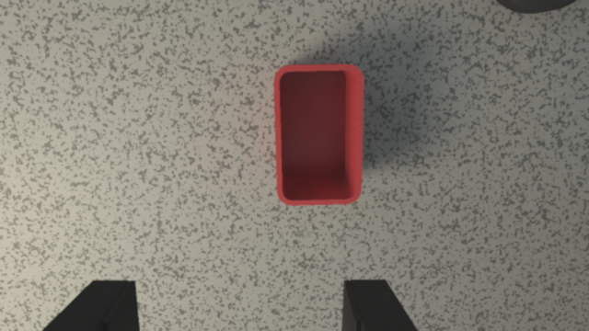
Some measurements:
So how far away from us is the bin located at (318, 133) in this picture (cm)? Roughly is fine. 35 centimetres
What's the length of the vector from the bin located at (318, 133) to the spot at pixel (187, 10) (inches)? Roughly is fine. 6 inches
